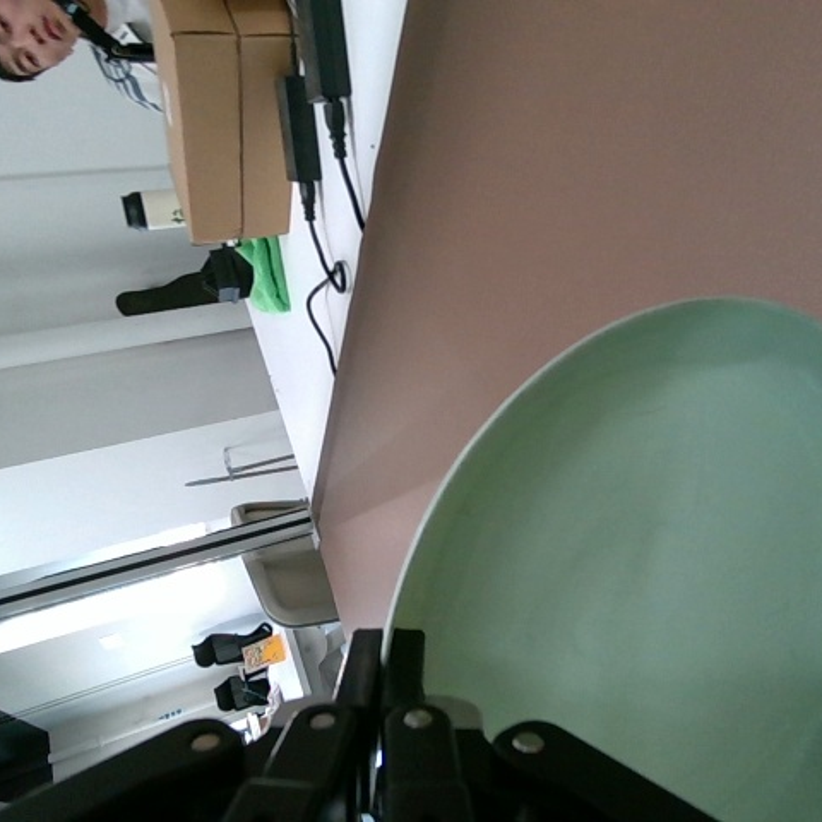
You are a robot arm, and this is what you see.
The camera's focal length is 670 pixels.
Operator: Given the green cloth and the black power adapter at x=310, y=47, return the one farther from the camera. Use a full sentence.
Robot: Comparing the black power adapter at x=310, y=47 and the green cloth, the more distant object is the green cloth.
